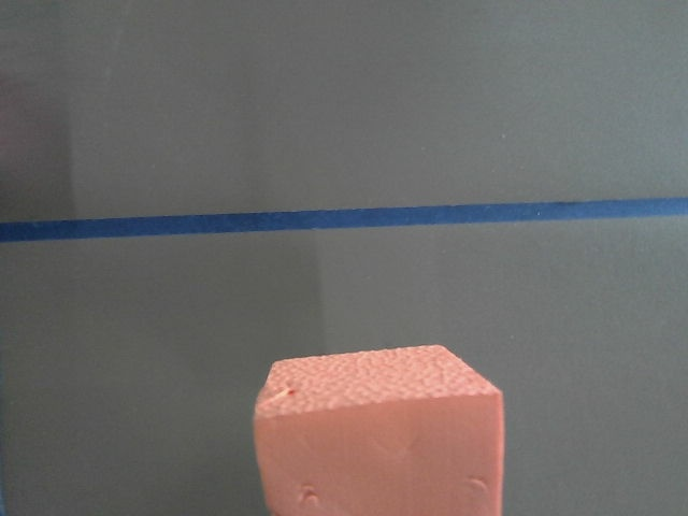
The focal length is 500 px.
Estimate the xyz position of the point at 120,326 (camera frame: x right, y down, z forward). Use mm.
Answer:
(-113, 33, 252)

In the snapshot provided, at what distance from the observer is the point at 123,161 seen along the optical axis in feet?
0.84

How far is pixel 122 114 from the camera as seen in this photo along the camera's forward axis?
0.26 metres

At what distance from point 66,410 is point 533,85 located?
0.966 ft

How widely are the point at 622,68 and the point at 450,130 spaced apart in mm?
101

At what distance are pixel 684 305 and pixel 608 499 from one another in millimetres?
111

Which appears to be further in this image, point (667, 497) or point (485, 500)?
point (667, 497)

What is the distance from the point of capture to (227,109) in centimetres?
25.9

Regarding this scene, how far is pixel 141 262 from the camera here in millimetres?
254

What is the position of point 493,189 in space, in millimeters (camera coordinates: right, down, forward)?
(79, -37, 264)

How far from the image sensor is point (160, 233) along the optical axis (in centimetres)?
25.5

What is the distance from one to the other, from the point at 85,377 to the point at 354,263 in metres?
0.15

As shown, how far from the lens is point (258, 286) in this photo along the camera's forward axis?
0.841 feet

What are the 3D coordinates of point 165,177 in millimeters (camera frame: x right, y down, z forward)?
(-92, -42, 256)

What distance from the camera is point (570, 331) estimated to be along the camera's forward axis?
0.865 feet

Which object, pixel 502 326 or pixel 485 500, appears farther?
pixel 502 326

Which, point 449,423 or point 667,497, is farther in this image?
point 667,497

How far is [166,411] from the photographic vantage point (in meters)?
0.25

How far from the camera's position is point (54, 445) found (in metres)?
0.25

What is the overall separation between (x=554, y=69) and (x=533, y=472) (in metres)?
0.21

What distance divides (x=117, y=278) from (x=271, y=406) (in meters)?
0.17
